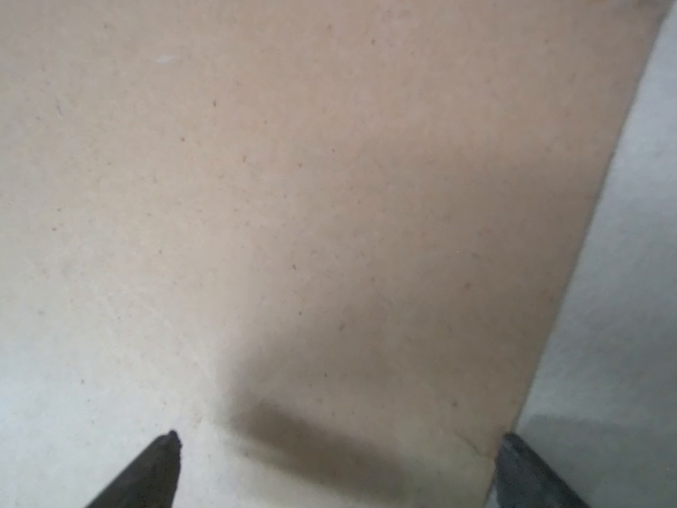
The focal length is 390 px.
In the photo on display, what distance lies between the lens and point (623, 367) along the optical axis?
0.089 metres

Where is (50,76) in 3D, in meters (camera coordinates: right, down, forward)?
(-0.093, -0.054, 0.123)

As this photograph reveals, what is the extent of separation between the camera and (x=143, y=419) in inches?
4.61

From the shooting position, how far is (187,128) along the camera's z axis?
113 millimetres

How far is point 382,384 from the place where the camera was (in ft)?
0.346

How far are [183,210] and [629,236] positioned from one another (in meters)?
0.115

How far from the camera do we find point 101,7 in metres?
0.119

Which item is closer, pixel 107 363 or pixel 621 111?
pixel 621 111

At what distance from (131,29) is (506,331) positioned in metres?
0.135

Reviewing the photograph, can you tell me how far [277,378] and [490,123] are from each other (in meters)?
0.085

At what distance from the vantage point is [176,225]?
0.374 ft

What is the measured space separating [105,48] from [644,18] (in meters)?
0.148

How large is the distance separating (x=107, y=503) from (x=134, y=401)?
4.8 centimetres

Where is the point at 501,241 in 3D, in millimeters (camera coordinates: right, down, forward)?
(41, -3, 99)

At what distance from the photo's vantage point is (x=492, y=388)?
0.101m

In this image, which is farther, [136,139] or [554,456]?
[136,139]

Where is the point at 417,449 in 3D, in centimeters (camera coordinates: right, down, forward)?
(2.0, 4.8, 10.5)

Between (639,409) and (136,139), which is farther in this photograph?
(136,139)

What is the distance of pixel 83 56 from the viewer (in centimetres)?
12.1

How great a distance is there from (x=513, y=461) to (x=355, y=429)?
0.039m

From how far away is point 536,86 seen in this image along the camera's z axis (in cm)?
9.6
